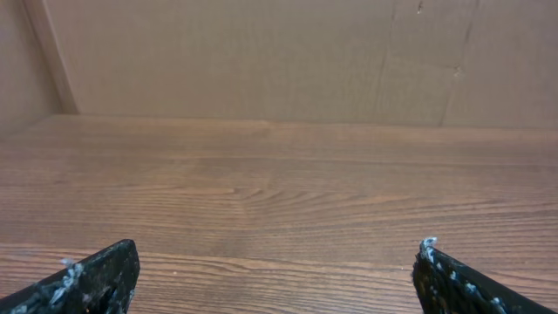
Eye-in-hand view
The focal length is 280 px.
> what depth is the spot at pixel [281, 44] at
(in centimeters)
55.2 cm, roughly.
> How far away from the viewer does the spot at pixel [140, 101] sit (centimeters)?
It's 62.9 cm away.
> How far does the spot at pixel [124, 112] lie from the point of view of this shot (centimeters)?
I'd estimate 64.4 cm.
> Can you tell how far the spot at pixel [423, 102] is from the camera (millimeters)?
The camera is 589 mm from the spot at pixel [423, 102].
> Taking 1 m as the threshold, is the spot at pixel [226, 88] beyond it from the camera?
No
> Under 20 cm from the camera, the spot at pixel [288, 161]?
No
